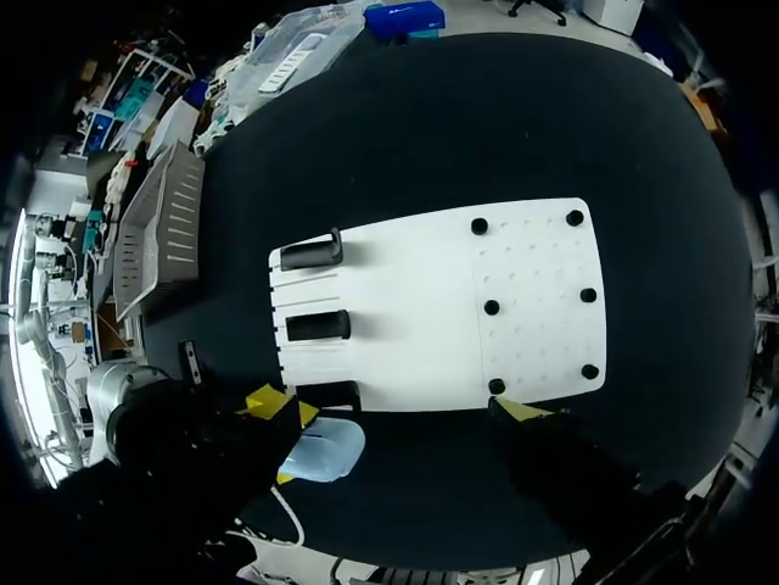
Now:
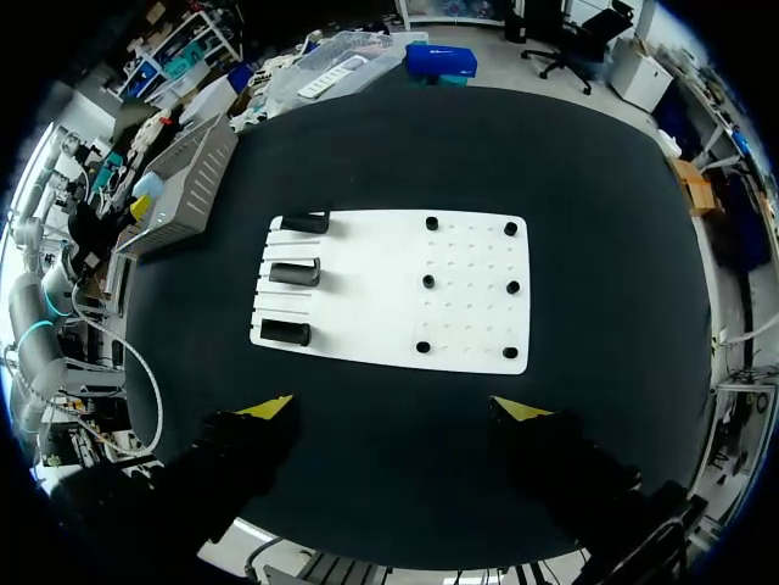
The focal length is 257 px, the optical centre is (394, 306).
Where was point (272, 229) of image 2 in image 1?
[272, 267]
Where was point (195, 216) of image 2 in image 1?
[182, 267]
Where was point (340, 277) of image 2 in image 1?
[375, 318]
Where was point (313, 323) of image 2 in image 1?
[358, 378]
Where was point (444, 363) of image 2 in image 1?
[520, 397]
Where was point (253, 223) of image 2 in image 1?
[250, 261]
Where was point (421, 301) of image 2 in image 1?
[486, 331]
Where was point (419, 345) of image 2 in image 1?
[491, 384]
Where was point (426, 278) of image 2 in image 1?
[488, 304]
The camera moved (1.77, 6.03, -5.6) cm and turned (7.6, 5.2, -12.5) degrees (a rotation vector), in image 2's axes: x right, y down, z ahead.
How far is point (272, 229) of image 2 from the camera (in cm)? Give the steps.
Same point in image 1: (272, 267)
Lens distortion: too large to triangulate
Estimated depth ~ 28.8 cm
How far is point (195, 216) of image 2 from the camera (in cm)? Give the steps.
Same point in image 1: (182, 267)
Lens distortion: too large to triangulate
Estimated depth ~ 30.1 cm
